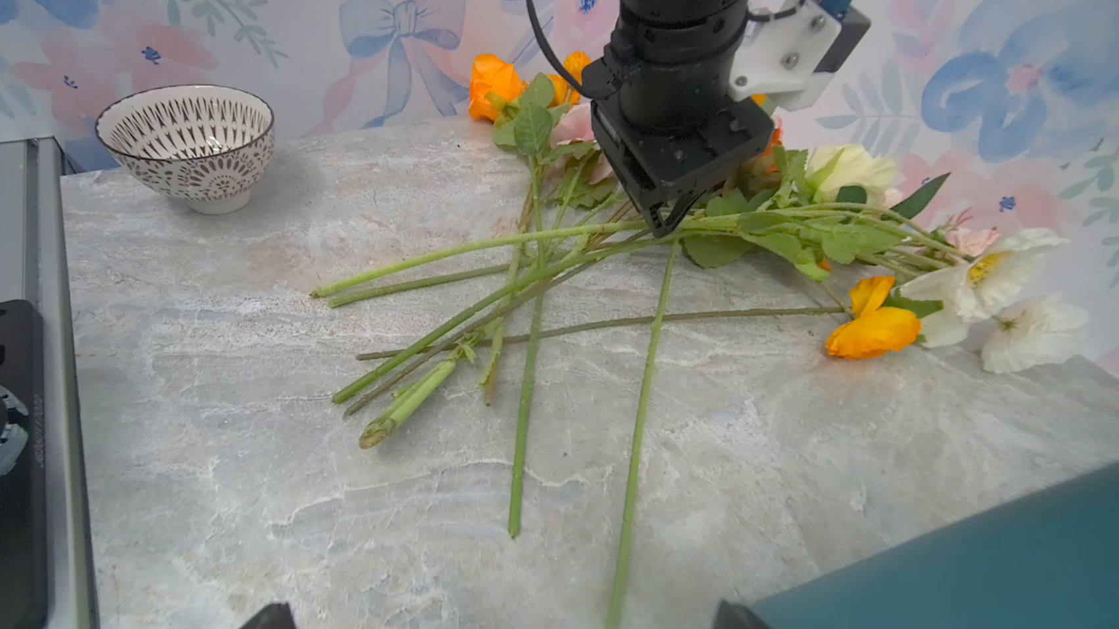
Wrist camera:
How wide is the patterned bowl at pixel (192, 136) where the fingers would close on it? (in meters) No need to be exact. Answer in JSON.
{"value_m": 0.12}

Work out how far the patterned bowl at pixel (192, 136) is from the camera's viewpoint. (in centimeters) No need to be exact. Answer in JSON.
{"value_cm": 37}

